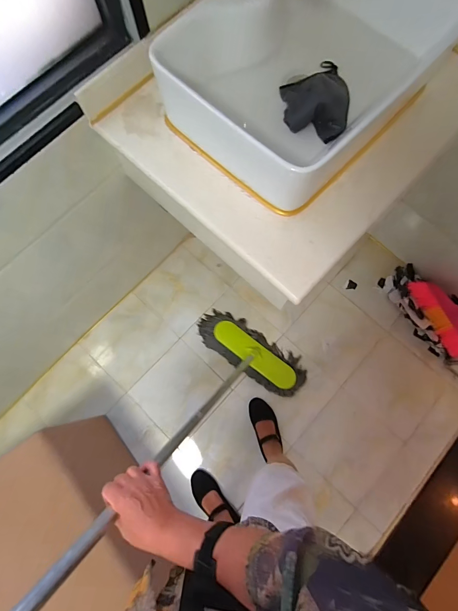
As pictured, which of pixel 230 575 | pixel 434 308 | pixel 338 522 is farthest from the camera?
pixel 434 308

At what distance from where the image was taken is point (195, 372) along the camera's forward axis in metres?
1.251

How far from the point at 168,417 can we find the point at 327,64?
117.6 centimetres

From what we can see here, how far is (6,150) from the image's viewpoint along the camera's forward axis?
595mm

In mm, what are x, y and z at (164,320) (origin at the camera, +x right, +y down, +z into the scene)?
(-271, 61, 1312)

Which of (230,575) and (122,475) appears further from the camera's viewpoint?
(122,475)

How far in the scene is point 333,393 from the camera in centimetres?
122.2

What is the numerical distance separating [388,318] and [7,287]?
131.2cm

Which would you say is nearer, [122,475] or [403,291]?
[122,475]

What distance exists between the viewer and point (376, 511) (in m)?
1.098

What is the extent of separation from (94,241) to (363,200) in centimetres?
73.4

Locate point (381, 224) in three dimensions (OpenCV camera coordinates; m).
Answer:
(0.679, -0.359, 1.388)

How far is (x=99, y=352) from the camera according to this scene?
1.251 m

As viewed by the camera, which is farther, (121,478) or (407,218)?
(407,218)

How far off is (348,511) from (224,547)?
3.020 ft

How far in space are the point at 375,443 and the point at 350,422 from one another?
0.118 metres

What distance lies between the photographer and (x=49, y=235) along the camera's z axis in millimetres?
784

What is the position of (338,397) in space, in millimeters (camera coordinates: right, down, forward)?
(430, 360, 1221)

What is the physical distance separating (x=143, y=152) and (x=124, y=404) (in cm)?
92.9

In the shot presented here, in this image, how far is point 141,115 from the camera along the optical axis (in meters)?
0.659

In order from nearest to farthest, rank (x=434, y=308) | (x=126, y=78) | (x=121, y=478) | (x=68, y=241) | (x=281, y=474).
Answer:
(x=121, y=478), (x=126, y=78), (x=281, y=474), (x=68, y=241), (x=434, y=308)

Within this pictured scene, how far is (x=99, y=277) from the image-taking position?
3.460 feet

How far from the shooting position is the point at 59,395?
125.4 cm
